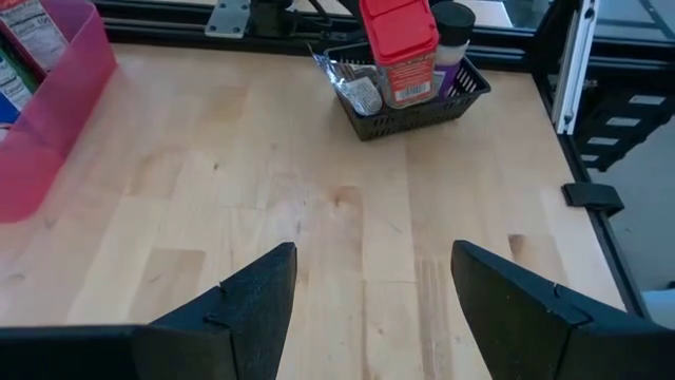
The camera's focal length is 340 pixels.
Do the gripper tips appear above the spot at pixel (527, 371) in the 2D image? Yes
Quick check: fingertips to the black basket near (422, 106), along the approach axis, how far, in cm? 26.9
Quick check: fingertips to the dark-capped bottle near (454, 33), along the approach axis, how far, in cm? 24.7
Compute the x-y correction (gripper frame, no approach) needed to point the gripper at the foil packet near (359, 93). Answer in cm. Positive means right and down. 0.8, -3.3
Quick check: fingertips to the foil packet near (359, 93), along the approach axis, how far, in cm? 26.4
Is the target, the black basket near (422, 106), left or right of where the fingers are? right
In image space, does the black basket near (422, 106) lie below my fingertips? No
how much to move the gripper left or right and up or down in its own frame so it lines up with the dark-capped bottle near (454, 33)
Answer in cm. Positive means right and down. 9.3, -8.7
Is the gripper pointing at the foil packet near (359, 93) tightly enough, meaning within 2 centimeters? No
